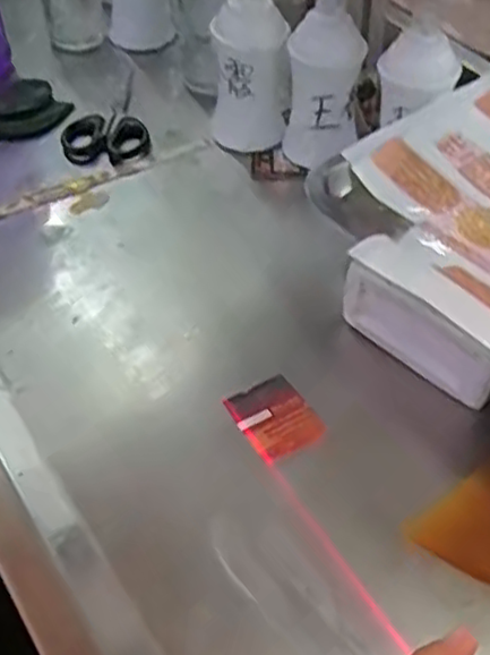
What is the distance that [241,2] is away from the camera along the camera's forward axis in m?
0.53

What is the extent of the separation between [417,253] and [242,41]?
216mm

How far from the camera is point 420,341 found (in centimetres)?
40.7

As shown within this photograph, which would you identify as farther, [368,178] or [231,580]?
[368,178]

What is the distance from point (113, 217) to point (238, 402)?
7.28 inches

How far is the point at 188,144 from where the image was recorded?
59.1cm

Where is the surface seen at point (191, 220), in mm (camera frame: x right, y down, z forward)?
(-37, -75, 543)

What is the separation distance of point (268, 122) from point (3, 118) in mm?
195

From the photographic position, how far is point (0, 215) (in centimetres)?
52.3

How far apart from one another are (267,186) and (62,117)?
0.17m

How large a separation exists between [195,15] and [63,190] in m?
0.19

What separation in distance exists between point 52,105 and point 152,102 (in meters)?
0.08

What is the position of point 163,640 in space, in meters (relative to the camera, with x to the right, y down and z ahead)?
(-0.036, 0.136, 0.313)

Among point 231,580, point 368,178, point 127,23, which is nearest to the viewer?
point 231,580

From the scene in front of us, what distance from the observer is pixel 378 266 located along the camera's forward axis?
392 millimetres

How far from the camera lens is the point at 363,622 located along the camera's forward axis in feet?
1.09

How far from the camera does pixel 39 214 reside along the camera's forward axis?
52.8 centimetres

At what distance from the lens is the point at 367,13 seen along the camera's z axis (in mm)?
563

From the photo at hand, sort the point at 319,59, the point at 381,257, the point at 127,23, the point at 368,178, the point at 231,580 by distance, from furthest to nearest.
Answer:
the point at 127,23 → the point at 319,59 → the point at 368,178 → the point at 381,257 → the point at 231,580

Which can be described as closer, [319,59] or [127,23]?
[319,59]

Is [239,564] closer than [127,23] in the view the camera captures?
Yes

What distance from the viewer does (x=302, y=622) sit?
327mm

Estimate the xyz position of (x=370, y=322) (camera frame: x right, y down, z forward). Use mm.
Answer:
(74, -2, 432)
